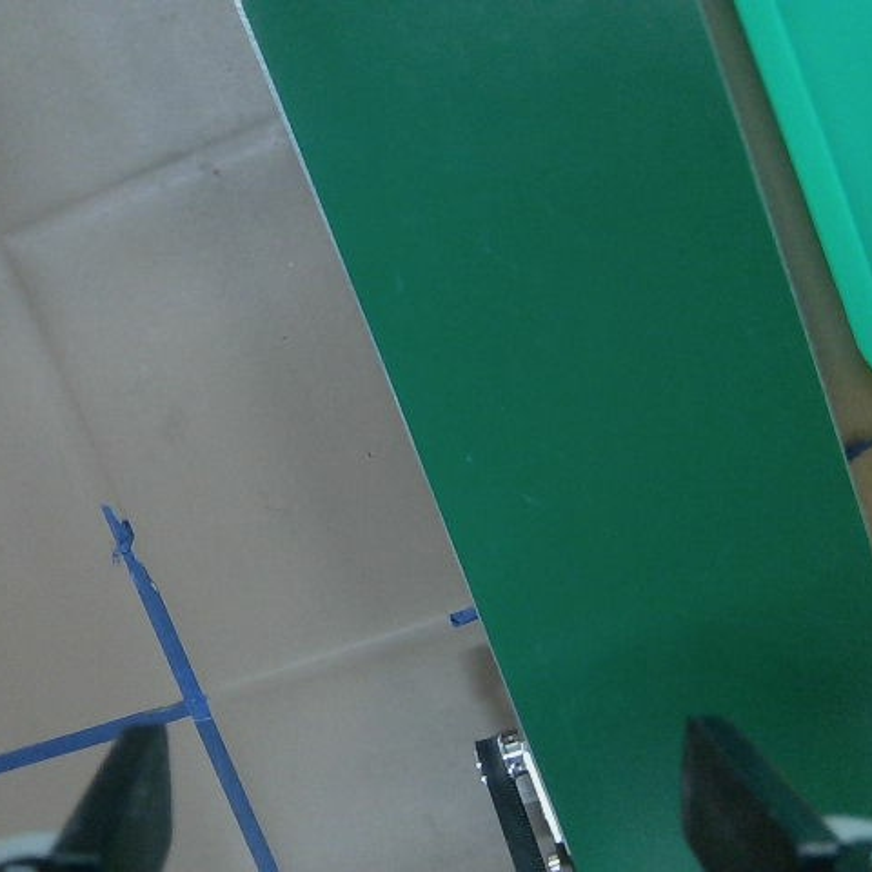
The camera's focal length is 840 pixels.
1. Moving forward 10 cm along where it's aimed, does the hand stay short of the long dark-green conveyor belt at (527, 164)? True or false?
True
2. Relative to where the hand is now, is the long dark-green conveyor belt left or right?
Going by the photo, right.
